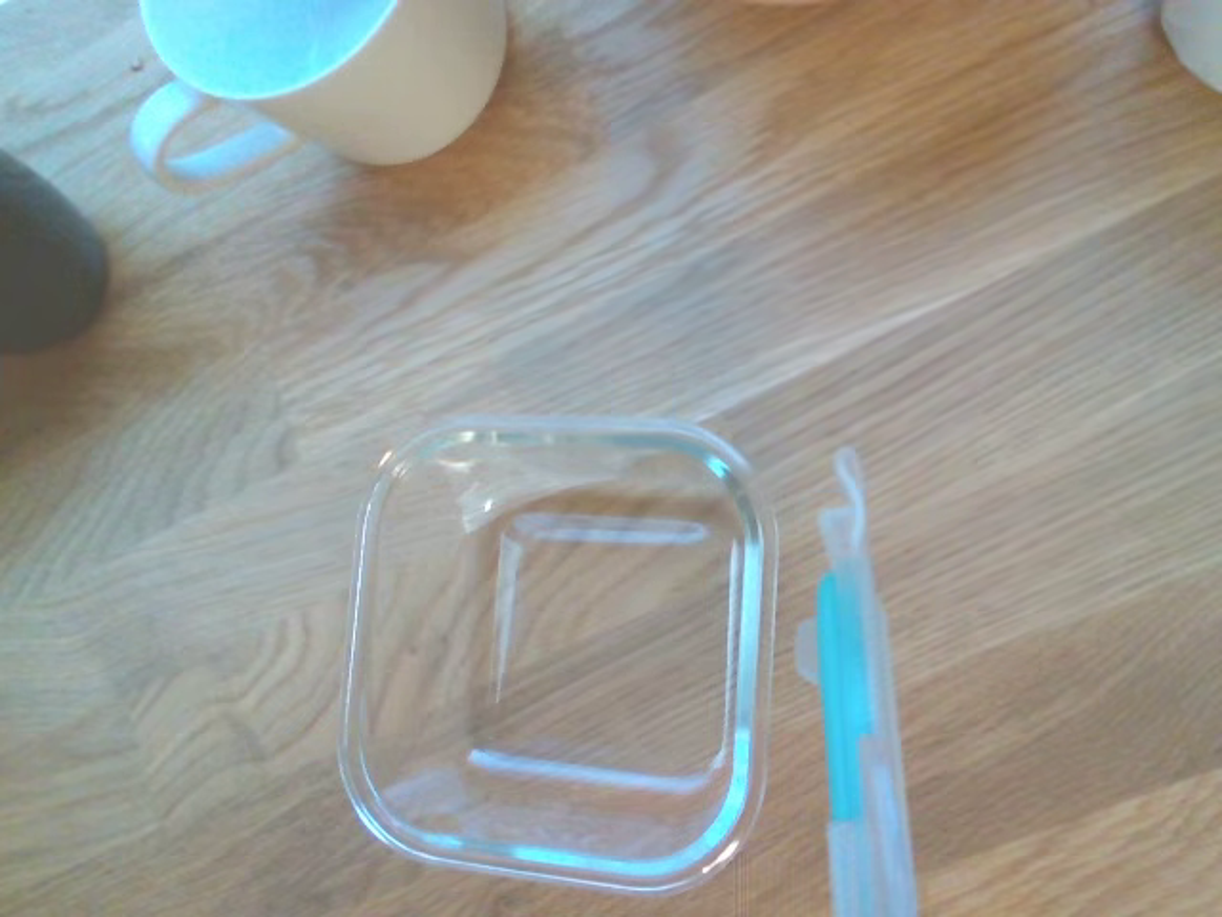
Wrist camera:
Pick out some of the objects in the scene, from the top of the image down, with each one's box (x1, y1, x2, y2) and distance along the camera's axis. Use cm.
- white mug: [130, 0, 508, 189]; 35.7 cm
- clear glass container: [340, 418, 777, 892]; 38.8 cm

